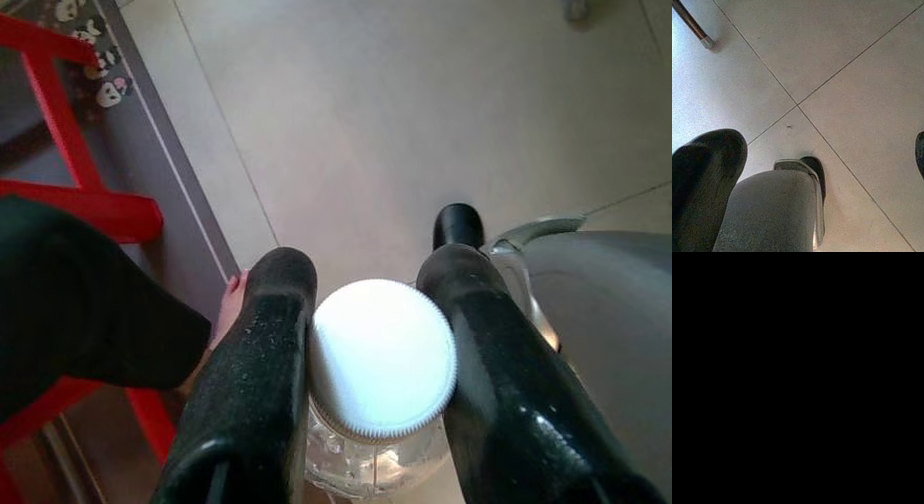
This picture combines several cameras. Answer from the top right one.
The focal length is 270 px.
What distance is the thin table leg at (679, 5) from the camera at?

Roughly 556 millimetres from the viewpoint.

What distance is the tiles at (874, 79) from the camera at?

Roughly 605 millimetres from the viewpoint.

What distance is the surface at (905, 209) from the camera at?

Roughly 590 millimetres from the viewpoint.

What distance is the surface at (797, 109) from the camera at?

Roughly 629 millimetres from the viewpoint.

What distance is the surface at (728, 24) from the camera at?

Roughly 653 millimetres from the viewpoint.

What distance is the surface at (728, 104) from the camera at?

Roughly 654 millimetres from the viewpoint.

